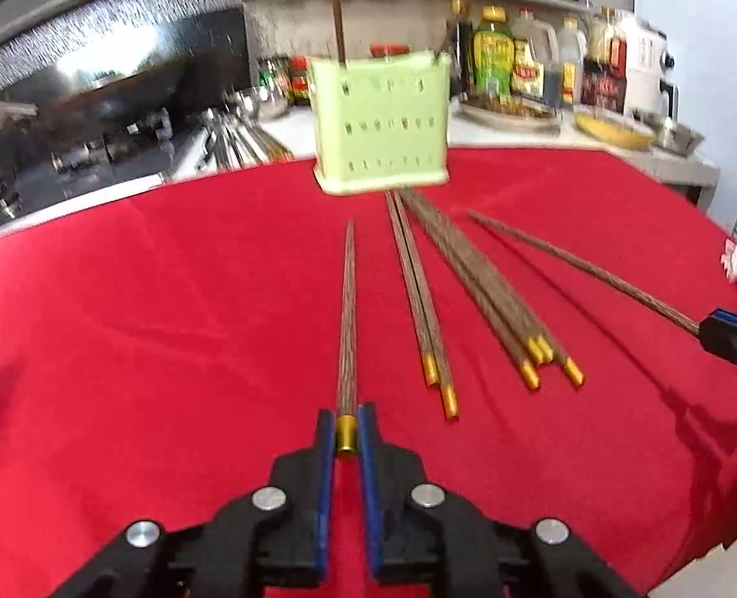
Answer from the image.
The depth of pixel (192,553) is 0.060 metres.
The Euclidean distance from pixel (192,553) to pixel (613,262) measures 0.356 metres.
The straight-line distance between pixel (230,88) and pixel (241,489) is 0.865 metres.
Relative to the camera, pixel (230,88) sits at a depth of 0.772 metres.
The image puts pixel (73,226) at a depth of 0.389 metres.
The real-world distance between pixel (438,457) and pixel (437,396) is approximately 0.036 metres.
